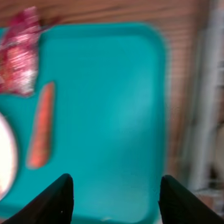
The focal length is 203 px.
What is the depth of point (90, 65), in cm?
30.2
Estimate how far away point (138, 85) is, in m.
0.29
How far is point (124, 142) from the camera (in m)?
0.29
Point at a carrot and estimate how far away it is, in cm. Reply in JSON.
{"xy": [41, 125], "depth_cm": 29.9}
